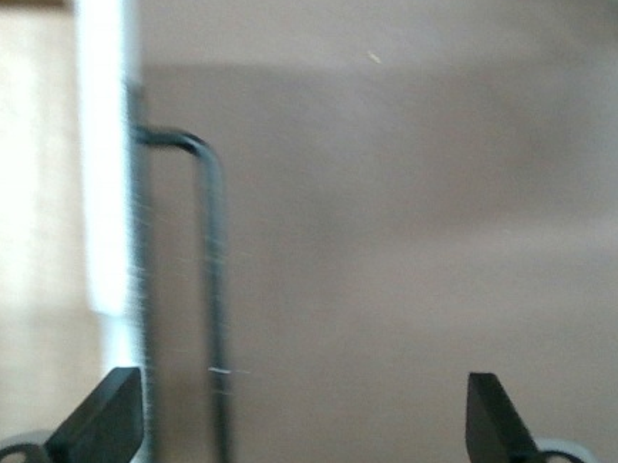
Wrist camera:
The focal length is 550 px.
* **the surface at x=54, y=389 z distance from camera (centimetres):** 25
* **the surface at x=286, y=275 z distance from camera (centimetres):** 39
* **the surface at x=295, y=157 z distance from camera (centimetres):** 39
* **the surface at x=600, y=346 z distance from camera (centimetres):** 43
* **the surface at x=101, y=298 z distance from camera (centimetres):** 20
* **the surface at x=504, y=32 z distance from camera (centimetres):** 40
